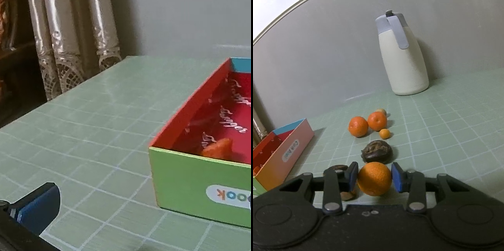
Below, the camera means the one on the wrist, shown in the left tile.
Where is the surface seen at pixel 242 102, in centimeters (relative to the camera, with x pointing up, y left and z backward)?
(3.1, -16.0, -37.8)

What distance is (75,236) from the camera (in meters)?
0.218

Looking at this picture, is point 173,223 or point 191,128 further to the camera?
point 191,128

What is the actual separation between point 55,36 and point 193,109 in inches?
19.96

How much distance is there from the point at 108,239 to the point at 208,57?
1.836 ft

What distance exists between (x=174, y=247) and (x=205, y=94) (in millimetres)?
174

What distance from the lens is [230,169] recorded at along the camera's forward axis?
0.579 feet

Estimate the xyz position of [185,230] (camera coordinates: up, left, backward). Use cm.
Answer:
(-7.9, -4.4, -20.6)

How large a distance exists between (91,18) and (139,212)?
603 mm

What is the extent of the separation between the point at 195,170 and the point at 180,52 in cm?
56.1

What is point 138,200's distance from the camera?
0.248m

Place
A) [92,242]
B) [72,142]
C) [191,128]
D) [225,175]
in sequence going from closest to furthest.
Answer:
[225,175], [92,242], [191,128], [72,142]

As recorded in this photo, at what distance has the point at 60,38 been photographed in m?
0.687

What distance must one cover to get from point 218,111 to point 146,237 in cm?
20.1

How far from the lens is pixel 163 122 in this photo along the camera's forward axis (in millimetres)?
372

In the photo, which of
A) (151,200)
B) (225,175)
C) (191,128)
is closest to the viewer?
(225,175)

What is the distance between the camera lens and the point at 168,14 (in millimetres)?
679

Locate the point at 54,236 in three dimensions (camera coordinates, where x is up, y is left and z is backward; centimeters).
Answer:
(-8.9, 5.8, -21.9)

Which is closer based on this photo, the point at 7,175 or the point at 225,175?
the point at 225,175

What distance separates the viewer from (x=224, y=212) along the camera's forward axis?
0.198 metres

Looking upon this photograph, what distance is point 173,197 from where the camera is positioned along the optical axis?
21.9cm

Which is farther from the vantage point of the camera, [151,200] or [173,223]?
[151,200]

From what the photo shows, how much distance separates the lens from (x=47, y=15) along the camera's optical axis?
2.234 ft
